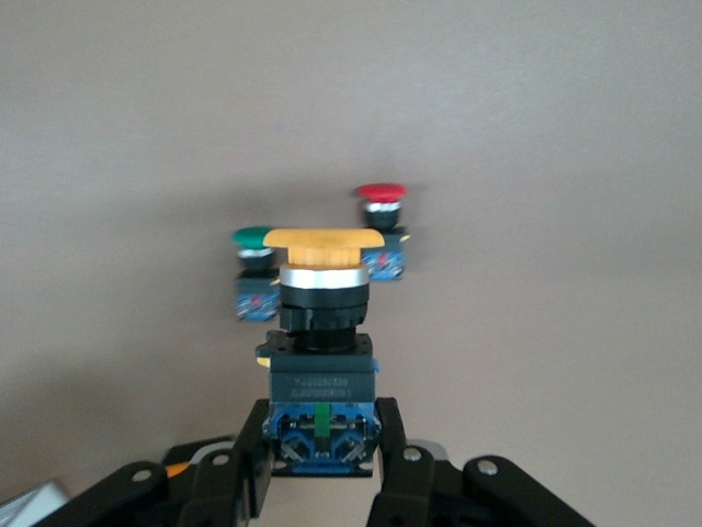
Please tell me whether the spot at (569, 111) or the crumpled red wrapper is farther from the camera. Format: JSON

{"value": null}

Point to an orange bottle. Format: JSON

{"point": null}

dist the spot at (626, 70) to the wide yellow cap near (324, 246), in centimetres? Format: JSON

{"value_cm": 33.2}

